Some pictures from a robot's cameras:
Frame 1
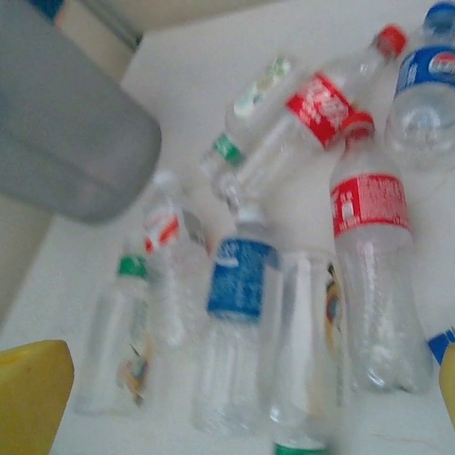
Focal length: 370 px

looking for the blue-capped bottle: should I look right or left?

right

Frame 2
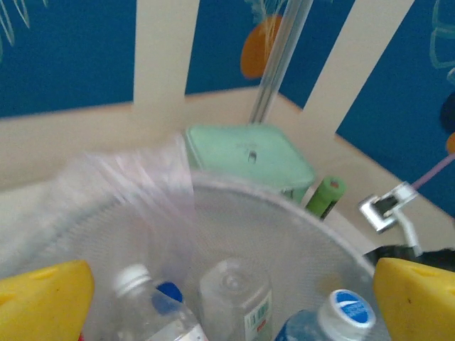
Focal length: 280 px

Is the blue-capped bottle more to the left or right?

right

